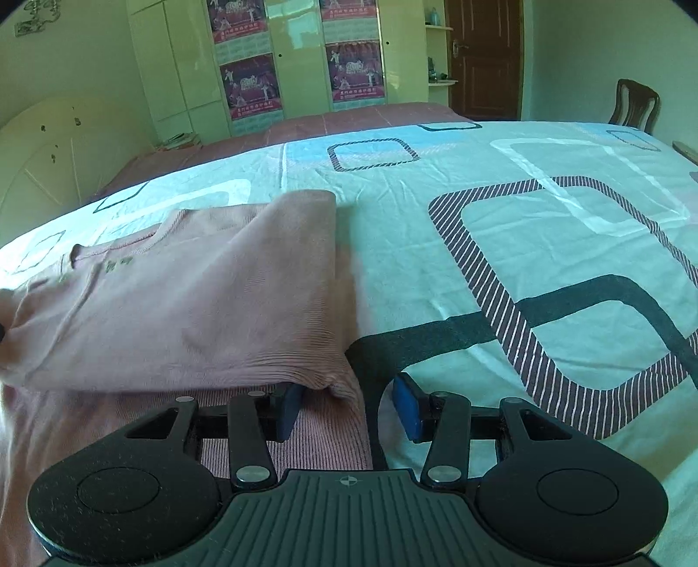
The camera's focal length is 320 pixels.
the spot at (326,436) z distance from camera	135 millimetres
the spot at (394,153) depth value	377 millimetres
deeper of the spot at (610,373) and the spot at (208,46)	The spot at (208,46)
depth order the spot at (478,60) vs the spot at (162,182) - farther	The spot at (478,60)
